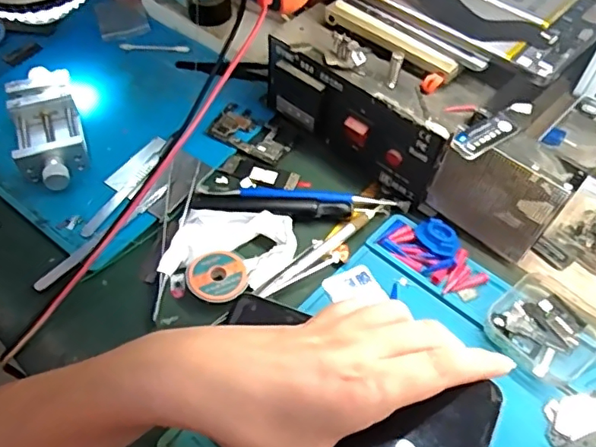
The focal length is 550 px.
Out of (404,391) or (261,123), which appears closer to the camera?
(404,391)

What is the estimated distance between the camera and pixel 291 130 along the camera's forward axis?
0.49m

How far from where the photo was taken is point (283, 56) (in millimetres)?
438

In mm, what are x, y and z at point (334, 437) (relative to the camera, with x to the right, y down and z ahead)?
(17, 100, 258)

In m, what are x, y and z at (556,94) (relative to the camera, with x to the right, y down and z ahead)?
(0.232, -0.116, 0.530)

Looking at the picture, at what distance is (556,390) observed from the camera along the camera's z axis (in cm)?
36.2

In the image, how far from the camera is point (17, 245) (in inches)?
16.32

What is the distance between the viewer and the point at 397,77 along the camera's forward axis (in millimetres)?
399

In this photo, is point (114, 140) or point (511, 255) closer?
point (511, 255)

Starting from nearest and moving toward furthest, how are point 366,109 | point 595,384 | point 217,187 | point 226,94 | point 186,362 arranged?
1. point 186,362
2. point 595,384
3. point 366,109
4. point 217,187
5. point 226,94

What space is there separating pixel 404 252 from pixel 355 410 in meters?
0.18

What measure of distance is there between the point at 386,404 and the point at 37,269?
0.915 ft

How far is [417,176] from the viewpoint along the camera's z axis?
421 millimetres

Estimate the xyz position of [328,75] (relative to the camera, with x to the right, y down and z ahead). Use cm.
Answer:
(2.2, -11.1, 41.9)

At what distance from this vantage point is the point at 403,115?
0.39 m

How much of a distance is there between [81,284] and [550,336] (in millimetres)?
328

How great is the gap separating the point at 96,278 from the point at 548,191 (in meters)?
0.32

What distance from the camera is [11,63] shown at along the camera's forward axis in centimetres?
54.3

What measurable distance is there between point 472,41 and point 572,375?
229 mm

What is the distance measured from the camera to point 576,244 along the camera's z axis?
16.97 inches

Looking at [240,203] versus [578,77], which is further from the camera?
[578,77]

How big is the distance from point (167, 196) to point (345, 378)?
0.24 meters

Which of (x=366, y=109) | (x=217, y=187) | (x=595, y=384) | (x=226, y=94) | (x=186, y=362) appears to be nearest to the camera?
(x=186, y=362)
